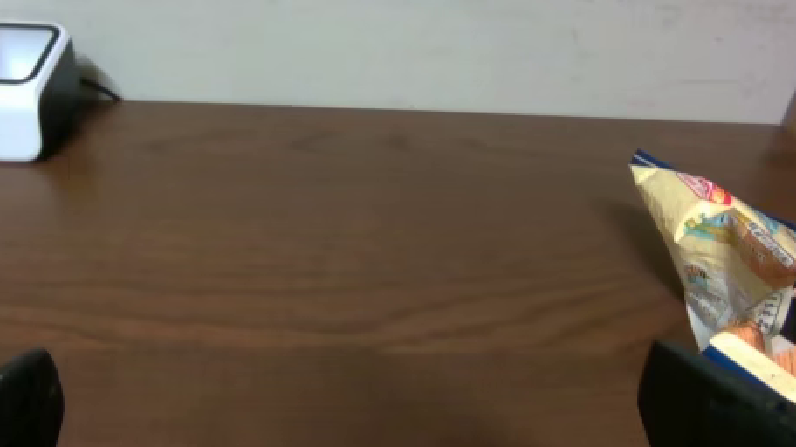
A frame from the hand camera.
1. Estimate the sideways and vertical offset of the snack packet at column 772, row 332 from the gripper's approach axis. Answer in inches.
right: 7.6 inches, then down: 3.6 inches
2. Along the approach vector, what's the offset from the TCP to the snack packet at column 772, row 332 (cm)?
13.3 centimeters
